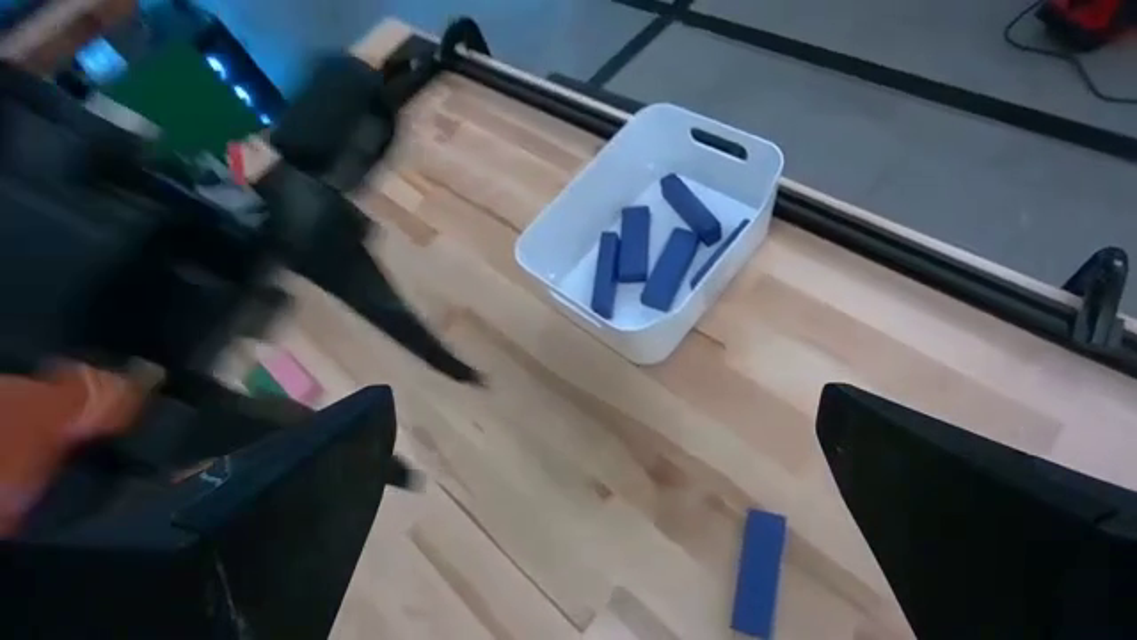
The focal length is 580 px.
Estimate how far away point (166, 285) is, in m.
0.18
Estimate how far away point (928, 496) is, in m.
0.08
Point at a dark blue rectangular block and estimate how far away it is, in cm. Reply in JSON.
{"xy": [668, 272], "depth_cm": 48.7}
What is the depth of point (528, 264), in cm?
47.1
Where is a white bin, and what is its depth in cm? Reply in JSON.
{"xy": [652, 150], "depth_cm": 52.0}
